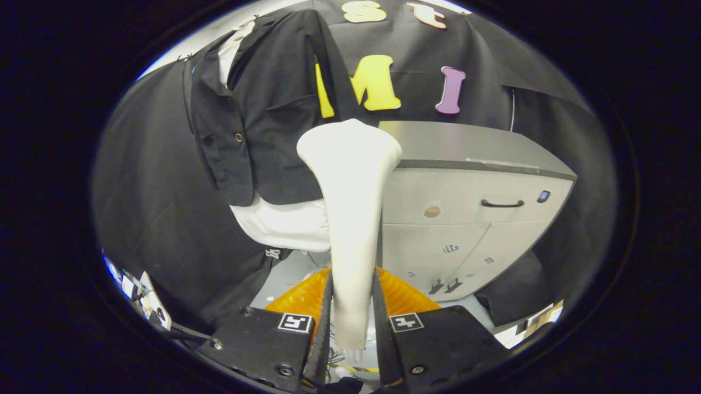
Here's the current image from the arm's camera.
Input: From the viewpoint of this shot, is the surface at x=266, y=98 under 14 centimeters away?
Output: no
